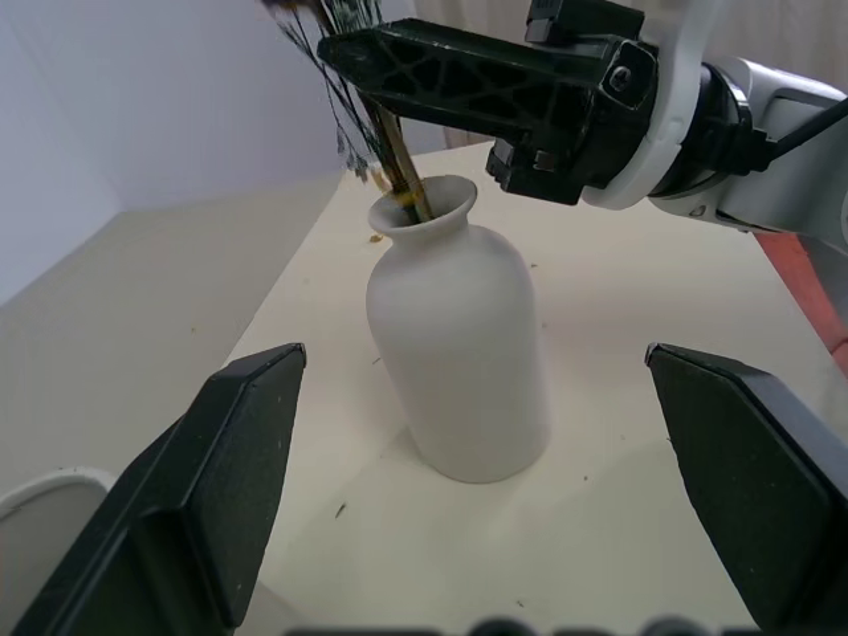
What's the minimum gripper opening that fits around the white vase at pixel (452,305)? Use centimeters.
about 7 centimeters
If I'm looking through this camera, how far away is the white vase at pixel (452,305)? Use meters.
about 0.20 meters
